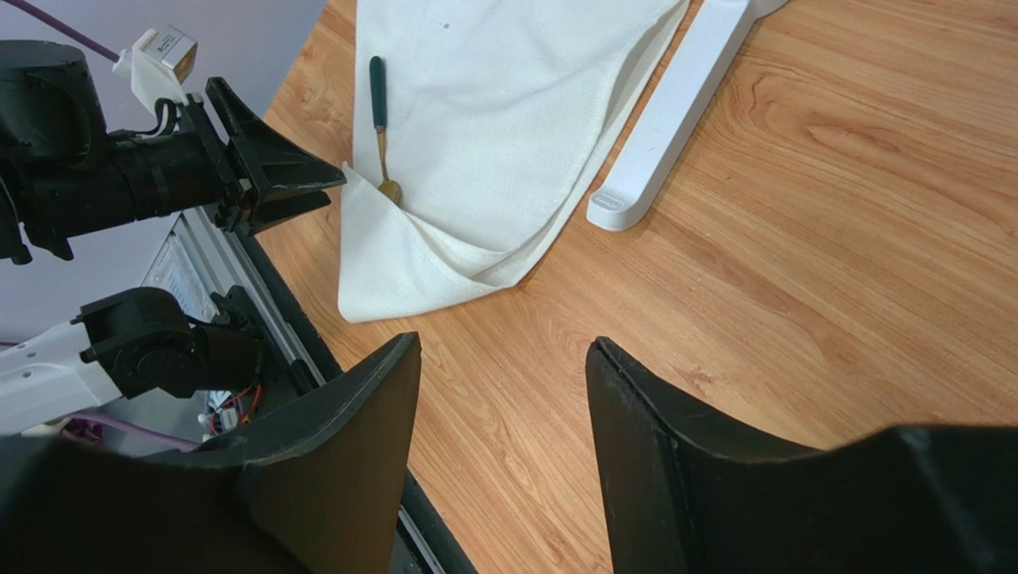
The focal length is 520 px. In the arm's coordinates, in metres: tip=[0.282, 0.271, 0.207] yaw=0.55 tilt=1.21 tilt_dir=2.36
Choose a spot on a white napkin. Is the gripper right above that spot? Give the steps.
White napkin: pixel (517, 74)
Spot straight below the gripper: (678, 384)
Offset right in the picture: about -0.103 m
Offset up in the picture: about 0.253 m
Picture right, in the arm's axes = (cos(yaw), sin(yaw)) = (cos(0.55), sin(0.55)) = (0.853, 0.523)
Picture up, in the arm's axes = (-sin(yaw), cos(yaw)) = (-0.523, 0.853)
Move = offset right * picture right + offset up * picture up = -0.103 * (0.853, 0.523) + 0.253 * (-0.523, 0.853) = (-0.220, 0.162) m
New position = tip + move = (0.282, 0.271) + (-0.220, 0.162) = (0.062, 0.433) m
Distance to move = sqrt((-0.220)^2 + 0.162^2) = 0.273 m
Lined up (within 0.02 m)? 0.273 >= 0.02, so no
